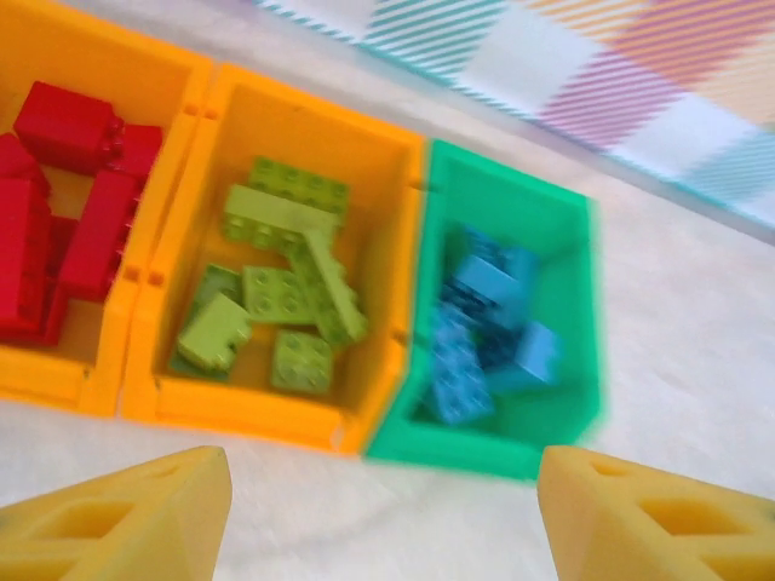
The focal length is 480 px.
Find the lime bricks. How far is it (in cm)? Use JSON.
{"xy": [285, 298], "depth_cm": 27.2}
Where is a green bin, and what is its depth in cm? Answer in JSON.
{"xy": [461, 455], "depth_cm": 26.7}
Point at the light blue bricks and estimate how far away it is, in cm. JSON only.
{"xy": [486, 339], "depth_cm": 31.2}
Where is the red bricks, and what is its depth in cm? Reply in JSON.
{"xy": [99, 236], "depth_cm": 23.7}
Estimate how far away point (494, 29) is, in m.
0.373
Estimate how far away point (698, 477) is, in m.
0.374
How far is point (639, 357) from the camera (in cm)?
39.1
